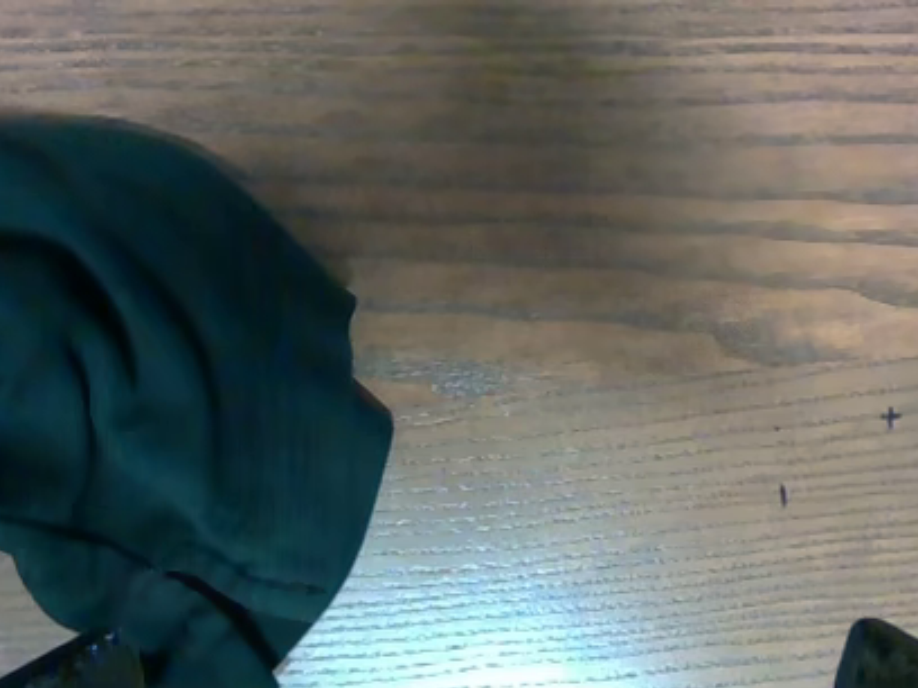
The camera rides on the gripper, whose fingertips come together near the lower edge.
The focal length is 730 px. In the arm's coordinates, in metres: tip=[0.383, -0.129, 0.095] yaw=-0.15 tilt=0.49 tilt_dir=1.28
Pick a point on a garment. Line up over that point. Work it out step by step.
Garment: pixel (50, 356)
Where the gripper would land: (439, 537)
Gap right in the picture ≈ -0.091 m
Gap up in the picture ≈ 0.045 m
Picture right, in the arm's axes = (cos(yaw), sin(yaw)) = (cos(-0.15), sin(-0.15)) = (0.989, -0.149)
Picture up, in the arm's axes = (-sin(yaw), cos(yaw)) = (0.149, 0.989)
Move = gap right · picture right + gap up · picture up = -0.091 · (0.989, -0.149) + 0.045 · (0.149, 0.989) = (-0.083, 0.058) m
Target = tip + move = (0.383, -0.129) + (-0.083, 0.058) = (0.300, -0.071) m
Length of the move = √((-0.083)² + 0.058²) = 0.101 m
Already lined up (within 0.02 m)? 0.101 ≥ 0.02, so no
